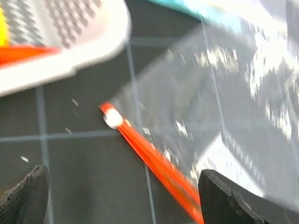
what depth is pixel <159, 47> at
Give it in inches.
16
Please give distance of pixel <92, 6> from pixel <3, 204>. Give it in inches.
9
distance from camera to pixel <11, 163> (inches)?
12
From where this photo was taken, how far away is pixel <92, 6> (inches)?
11
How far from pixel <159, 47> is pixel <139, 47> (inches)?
1
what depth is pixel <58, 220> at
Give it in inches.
12
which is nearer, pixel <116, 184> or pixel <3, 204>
pixel <3, 204>
